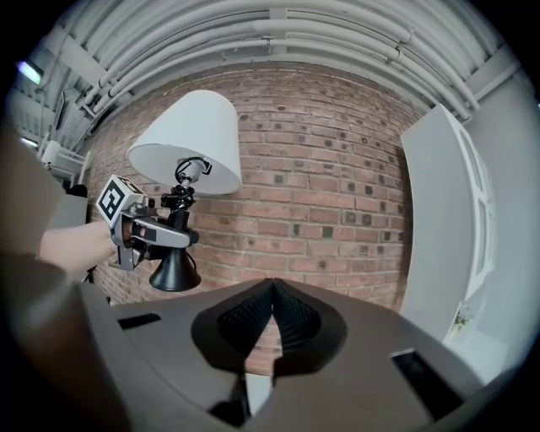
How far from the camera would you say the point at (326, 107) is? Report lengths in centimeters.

48.4 centimeters

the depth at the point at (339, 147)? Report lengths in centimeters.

46.3 centimeters

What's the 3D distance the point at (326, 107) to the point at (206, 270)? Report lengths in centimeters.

90.6 centimeters

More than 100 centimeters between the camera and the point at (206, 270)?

No

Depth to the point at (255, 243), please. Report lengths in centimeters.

44.1 centimeters

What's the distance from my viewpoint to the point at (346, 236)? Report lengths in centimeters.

43.3 centimeters

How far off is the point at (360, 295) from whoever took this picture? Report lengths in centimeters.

41.0 centimeters

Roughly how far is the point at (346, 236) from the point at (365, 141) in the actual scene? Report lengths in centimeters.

45.2 centimeters

